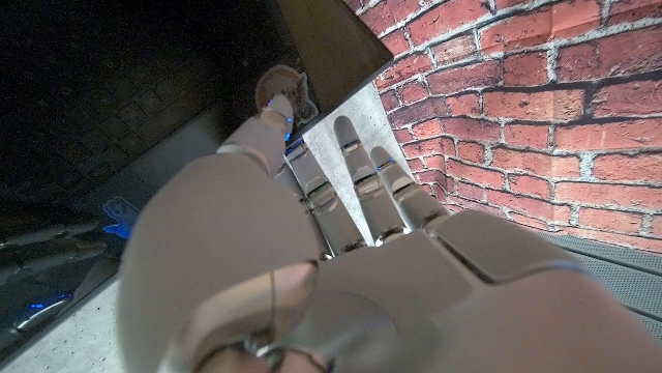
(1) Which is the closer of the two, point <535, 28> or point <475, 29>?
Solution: Point <535, 28>
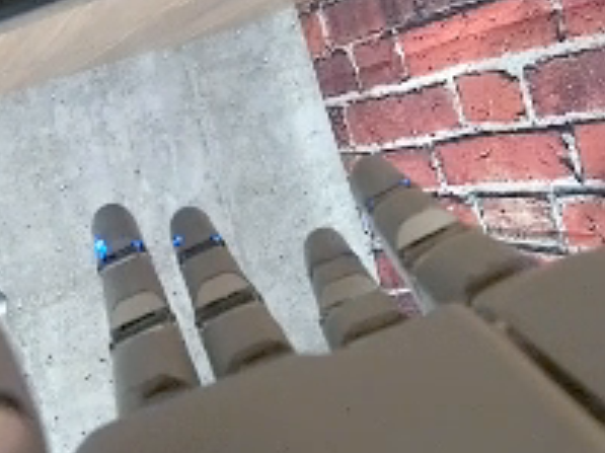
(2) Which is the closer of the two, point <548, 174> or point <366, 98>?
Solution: Point <548, 174>
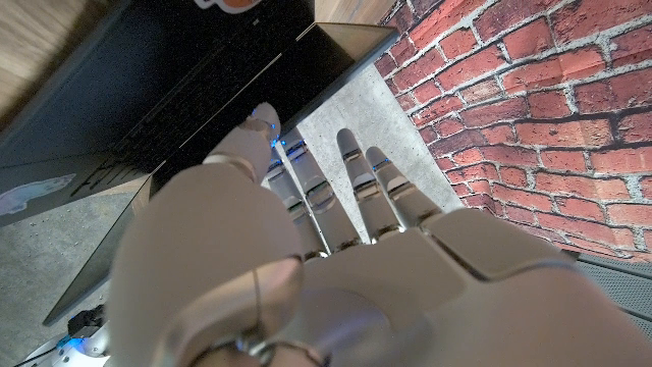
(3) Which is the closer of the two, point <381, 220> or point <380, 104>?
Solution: Point <381, 220>
